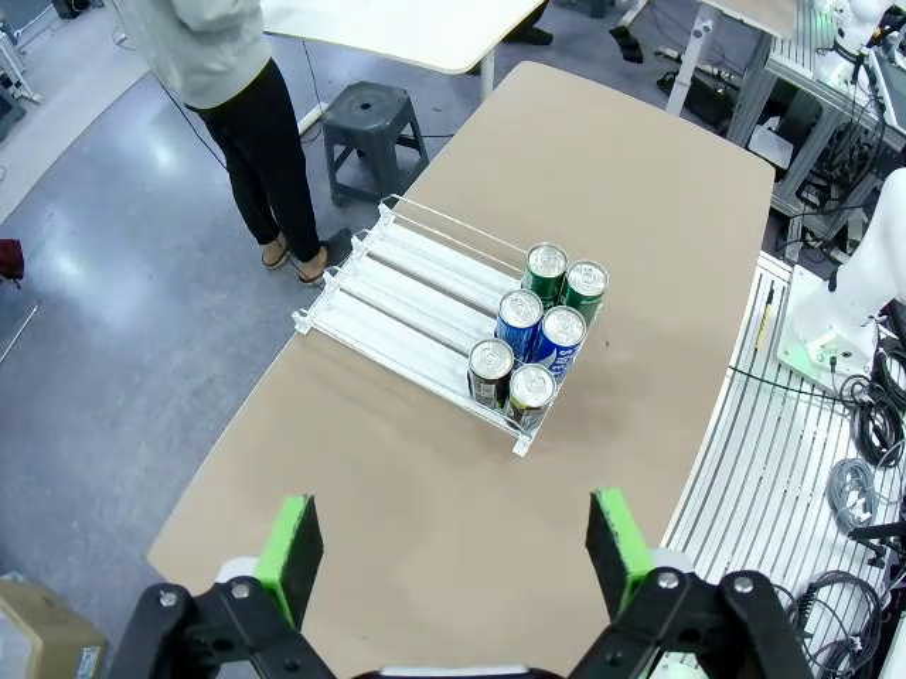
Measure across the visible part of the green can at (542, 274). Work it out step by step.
Physical size ≈ 4.5 cm
Endpoints: (526, 271), (562, 279)
Size in the image = √((562 − 526)² + (279 − 271)²) = 37 px
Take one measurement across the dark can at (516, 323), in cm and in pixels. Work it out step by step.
Physical size ≈ 4.7 cm
Endpoints: (497, 319), (537, 329)
Size in the image = √((537 − 497)² + (329 − 319)²) = 41 px
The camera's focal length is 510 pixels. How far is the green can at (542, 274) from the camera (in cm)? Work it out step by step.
Distance = focal length × physical size ÷ size in the image = 510 × 4.5 ÷ 37 = 62.0 cm
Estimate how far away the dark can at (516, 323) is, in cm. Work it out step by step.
Distance = focal length × physical size ÷ size in the image = 510 × 4.7 ÷ 41 = 58.5 cm
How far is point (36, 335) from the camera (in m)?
1.759
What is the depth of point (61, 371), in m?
1.685
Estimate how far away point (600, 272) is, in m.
0.605
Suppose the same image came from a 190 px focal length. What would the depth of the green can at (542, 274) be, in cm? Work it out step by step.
Distance = focal length × physical size ÷ size in the image = 190 × 4.5 ÷ 37 = 23.1 cm
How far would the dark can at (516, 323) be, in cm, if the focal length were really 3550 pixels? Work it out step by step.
Distance = focal length × physical size ÷ size in the image = 3550 × 4.7 ÷ 41 = 407.0 cm
